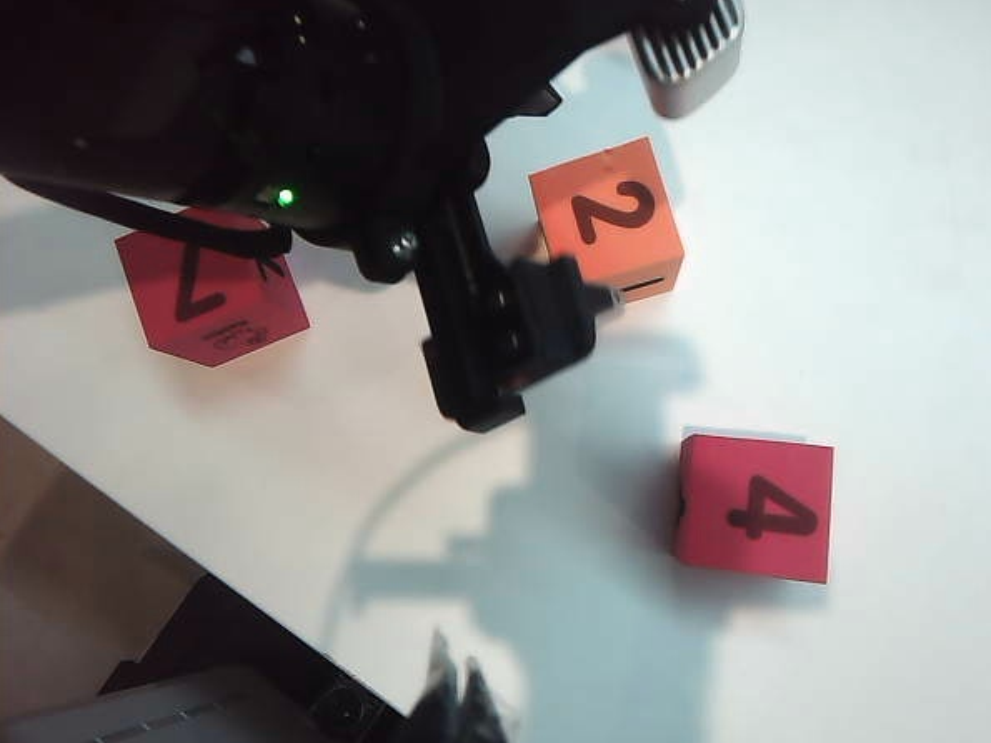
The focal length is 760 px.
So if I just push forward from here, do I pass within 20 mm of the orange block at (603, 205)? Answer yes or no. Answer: No.
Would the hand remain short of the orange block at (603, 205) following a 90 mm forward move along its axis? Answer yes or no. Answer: Yes.
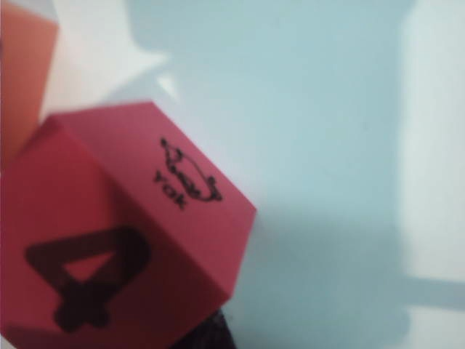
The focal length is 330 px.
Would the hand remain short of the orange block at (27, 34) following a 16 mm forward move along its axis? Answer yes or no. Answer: Yes.
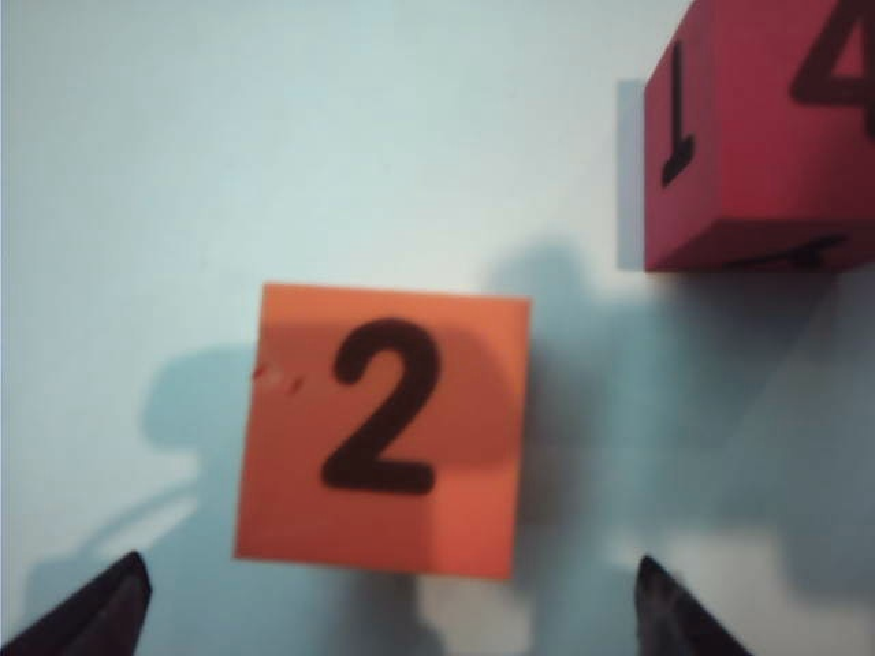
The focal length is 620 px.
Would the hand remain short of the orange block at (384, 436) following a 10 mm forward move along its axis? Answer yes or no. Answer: Yes.
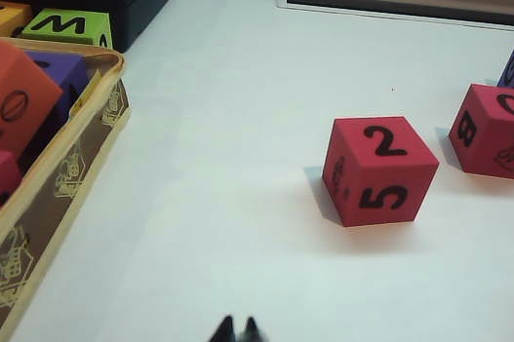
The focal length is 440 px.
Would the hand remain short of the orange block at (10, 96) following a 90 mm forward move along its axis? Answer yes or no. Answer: Yes.
